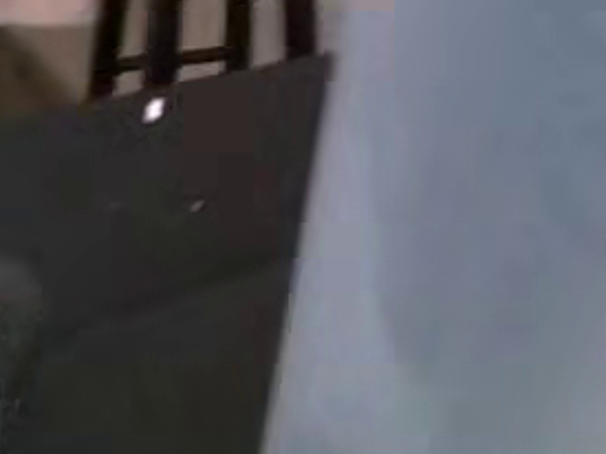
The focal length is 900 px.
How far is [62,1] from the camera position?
0.818 metres

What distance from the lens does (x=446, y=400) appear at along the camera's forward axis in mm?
66

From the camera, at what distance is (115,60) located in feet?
2.833

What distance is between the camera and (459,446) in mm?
67

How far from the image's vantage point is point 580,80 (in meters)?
0.055

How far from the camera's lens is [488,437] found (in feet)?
0.214

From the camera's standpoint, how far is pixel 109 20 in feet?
2.758
